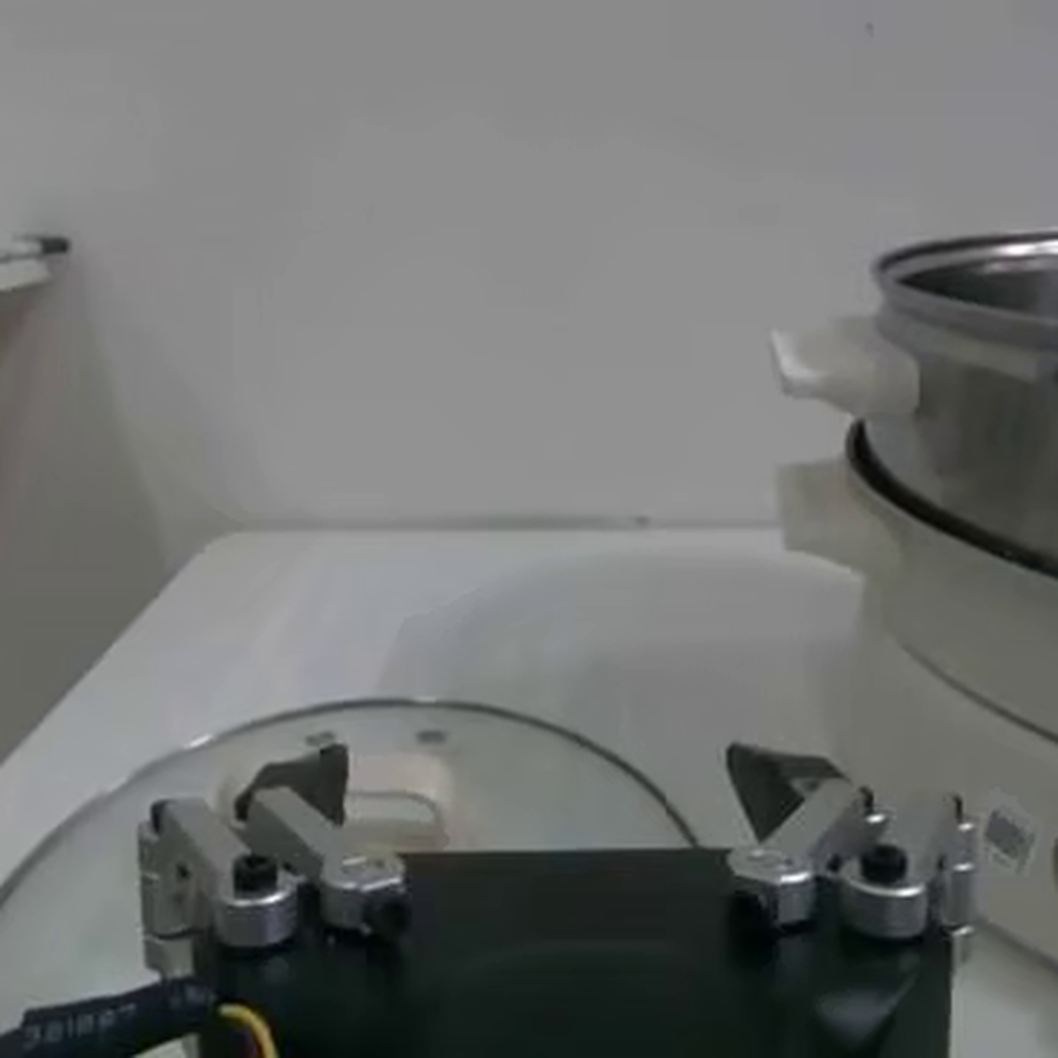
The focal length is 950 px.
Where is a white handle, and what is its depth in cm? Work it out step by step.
Pixel: (843, 370)
Edge pixels: (776, 367), (915, 367)
Span in the image = 915 - 776 = 139 px
Actual span ≈ 4.5 cm
Depth = focal length × actual span / span in the image = 950 × 4.5 / 139 = 30.8 cm
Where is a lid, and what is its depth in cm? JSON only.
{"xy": [477, 779], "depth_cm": 42.8}
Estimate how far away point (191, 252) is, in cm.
66.2
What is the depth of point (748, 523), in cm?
68.8
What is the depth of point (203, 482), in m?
0.728
